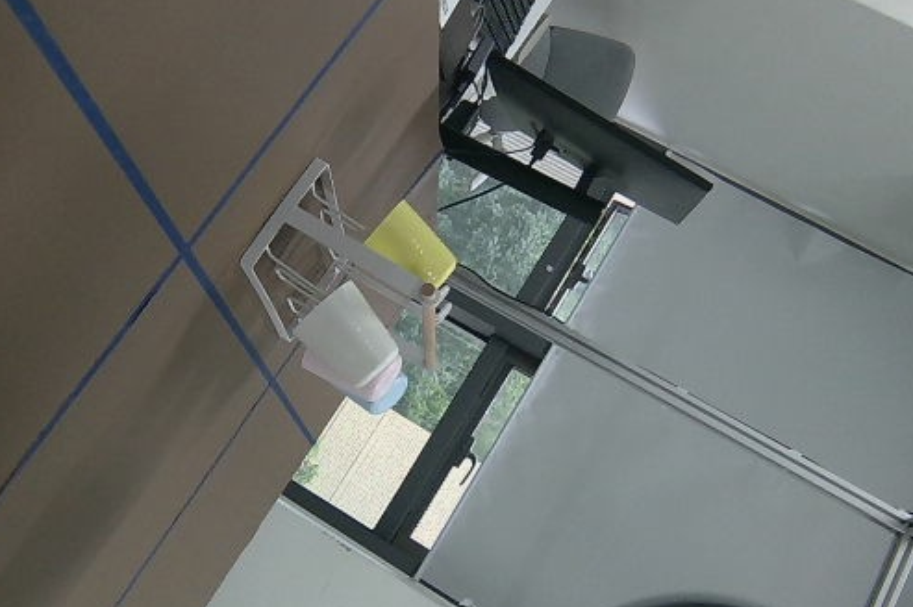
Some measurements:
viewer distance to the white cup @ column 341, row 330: 31.0 inches.
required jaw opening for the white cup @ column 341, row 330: 3.2 inches.
